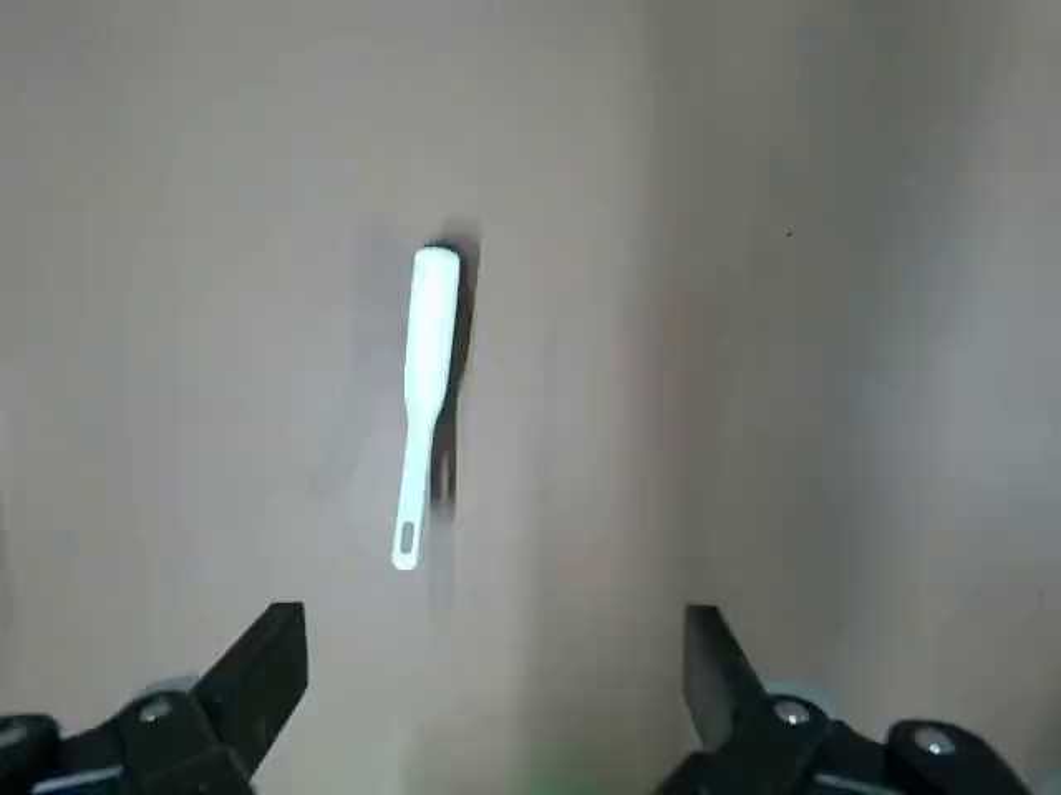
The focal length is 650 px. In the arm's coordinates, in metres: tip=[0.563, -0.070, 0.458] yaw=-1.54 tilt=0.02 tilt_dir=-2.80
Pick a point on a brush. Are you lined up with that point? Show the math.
Brush: at (423, 390)
Where the gripper would land: (529, 387)
Offset right in the image ~ -0.092 m
Offset up in the image ~ 0.003 m
Image right, in the arm's axes = (cos(yaw), sin(yaw)) = (cos(-1.54), sin(-1.54)) = (0.031, -1.000)
Image up, in the arm's axes = (-sin(yaw), cos(yaw)) = (1.000, 0.031)
Move = offset right * image right + offset up * image up = -0.092 * (0.031, -1.000) + 0.003 * (1.000, 0.031) = (0.000, 0.092) m
New position = tip + move = (0.563, -0.070) + (0.000, 0.092) = (0.563, 0.022) m
Length of the move = sqrt(0.000**2 + 0.092**2) = 0.092 m
Lined up (within 0.02 m)? 0.092 >= 0.02, so no
